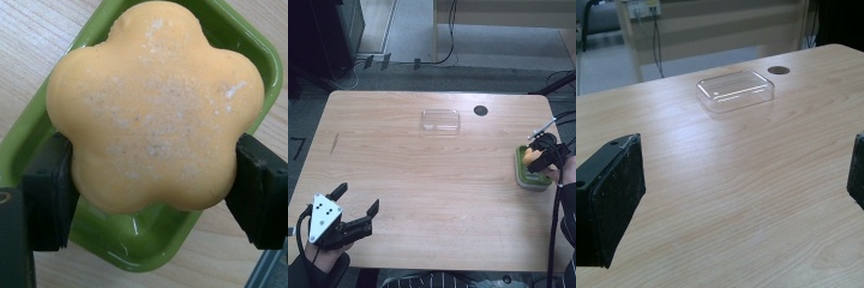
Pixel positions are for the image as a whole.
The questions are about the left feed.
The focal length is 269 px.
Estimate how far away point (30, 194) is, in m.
0.069
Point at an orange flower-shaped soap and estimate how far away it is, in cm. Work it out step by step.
Pixel: (154, 110)
Endpoints: (74, 178), (242, 55)
Size in the image = √((242 - 74)² + (178 - 55)²) = 208 px
Physical size ≈ 6.2 cm
Depth = focal length × physical size / size in the image = 269 × 6.2 / 208 = 8.0 cm
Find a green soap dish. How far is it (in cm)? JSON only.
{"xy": [218, 30], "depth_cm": 13.4}
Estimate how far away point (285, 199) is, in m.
0.071
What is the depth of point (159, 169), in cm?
7.6
